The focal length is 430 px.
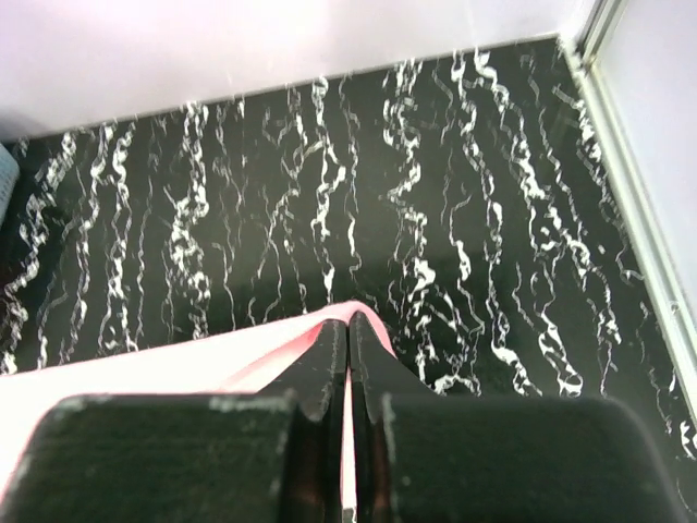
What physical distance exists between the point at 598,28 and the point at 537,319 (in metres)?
0.442

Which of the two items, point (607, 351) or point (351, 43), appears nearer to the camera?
point (607, 351)

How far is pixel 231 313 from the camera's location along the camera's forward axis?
0.581 meters

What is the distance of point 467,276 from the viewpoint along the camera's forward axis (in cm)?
54.5

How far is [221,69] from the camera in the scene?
2.154 ft

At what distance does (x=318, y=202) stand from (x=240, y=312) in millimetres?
190

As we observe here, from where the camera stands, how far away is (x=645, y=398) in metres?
0.467

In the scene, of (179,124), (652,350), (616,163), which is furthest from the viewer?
(179,124)

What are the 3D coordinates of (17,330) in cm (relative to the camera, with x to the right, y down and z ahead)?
(-49.8, 9.6, 62.6)

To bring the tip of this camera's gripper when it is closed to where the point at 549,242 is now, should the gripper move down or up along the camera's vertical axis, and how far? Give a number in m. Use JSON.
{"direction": "up", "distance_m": 0.050}

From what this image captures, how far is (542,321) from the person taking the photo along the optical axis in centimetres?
51.1

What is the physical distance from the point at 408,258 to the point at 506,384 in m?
0.194

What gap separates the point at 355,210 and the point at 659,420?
435 millimetres

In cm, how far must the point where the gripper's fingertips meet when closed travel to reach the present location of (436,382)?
39.2

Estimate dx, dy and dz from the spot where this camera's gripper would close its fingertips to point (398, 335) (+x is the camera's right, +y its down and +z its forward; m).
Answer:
(0.058, 0.067, 0.385)

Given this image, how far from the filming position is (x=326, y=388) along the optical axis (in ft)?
0.270

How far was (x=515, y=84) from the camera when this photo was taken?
2.063 feet

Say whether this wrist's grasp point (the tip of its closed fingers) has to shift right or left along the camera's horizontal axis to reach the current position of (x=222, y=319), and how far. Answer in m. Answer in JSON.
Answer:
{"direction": "left", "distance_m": 0.175}

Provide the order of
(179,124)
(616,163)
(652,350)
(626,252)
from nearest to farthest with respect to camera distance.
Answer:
1. (652,350)
2. (626,252)
3. (616,163)
4. (179,124)

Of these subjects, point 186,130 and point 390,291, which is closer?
point 390,291

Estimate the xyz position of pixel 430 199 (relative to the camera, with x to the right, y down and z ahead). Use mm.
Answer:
(107, -91, 589)

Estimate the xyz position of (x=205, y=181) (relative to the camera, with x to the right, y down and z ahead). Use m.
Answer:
(-0.229, -0.132, 0.661)

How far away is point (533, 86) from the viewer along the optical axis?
0.623 meters

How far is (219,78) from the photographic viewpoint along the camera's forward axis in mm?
675

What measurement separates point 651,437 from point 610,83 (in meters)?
0.481

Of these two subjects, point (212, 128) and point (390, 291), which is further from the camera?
point (212, 128)

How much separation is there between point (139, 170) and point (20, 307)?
0.901 feet
